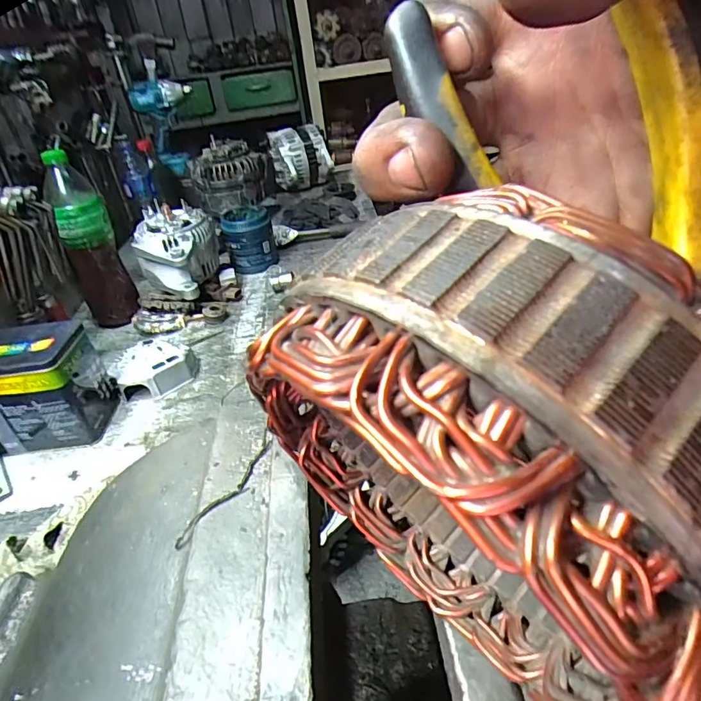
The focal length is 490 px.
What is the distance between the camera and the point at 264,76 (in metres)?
1.915

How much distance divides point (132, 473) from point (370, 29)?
1946mm

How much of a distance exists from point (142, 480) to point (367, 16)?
2.012 m

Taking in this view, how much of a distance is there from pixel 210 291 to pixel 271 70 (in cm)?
144.3

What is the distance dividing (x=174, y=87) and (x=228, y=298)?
635mm

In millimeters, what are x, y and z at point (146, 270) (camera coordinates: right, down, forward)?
(-347, -136, 836)

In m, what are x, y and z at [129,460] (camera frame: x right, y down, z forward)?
(-0.257, 0.128, 0.574)

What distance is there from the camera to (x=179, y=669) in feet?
0.487

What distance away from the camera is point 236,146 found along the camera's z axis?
1064mm

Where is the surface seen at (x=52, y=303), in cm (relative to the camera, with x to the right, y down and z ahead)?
(-43.7, -6.9, 72.2)

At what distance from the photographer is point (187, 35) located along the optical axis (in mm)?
2193

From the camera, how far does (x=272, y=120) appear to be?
6.790 ft

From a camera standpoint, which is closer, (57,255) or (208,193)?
(57,255)

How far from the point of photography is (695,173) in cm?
11.7

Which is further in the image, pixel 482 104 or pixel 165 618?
pixel 165 618

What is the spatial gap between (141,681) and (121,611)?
0.100 feet

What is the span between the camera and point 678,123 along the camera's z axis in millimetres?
115

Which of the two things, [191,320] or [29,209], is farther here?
[191,320]

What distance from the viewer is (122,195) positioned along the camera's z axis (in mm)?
1023

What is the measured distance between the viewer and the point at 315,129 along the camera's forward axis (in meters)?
1.312

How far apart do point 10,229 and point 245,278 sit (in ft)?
1.351

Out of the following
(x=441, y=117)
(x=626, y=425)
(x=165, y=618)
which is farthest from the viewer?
(x=165, y=618)

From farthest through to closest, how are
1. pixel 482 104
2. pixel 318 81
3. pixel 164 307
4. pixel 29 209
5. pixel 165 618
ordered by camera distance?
pixel 318 81 > pixel 164 307 > pixel 29 209 > pixel 165 618 > pixel 482 104
